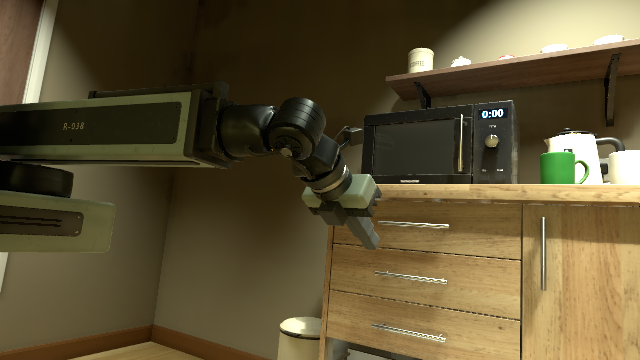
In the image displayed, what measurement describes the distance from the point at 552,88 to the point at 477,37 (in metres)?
0.393

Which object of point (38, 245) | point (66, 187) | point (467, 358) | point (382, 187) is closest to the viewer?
point (38, 245)

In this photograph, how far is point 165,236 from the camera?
2.490 meters

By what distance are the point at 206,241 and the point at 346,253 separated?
4.495 ft

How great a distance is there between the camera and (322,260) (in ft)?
6.139

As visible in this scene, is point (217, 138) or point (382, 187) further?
point (382, 187)

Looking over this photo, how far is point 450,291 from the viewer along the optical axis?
1004 mm

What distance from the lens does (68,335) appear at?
1980 mm

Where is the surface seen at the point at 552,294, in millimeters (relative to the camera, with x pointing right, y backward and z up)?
(550, -890, -271)

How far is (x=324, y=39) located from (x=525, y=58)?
1.099 meters

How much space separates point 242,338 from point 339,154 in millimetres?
1797

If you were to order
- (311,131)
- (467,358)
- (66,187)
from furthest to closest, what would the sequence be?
(467,358) > (66,187) > (311,131)

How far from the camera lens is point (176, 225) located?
2.457m

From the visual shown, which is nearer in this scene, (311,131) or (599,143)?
(311,131)

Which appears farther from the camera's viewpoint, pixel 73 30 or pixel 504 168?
pixel 73 30

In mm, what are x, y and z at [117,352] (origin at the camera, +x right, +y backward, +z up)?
(-1147, -2131, -977)

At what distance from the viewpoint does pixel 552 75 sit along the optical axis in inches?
55.60

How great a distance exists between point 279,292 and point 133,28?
5.934ft

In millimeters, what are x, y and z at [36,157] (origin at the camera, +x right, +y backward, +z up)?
(-482, -640, 38)

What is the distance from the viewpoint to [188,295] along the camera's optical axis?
229.7 centimetres

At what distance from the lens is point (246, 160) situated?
224.1cm

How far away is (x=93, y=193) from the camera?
82.41 inches

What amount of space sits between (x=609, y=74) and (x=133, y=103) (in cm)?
157.4
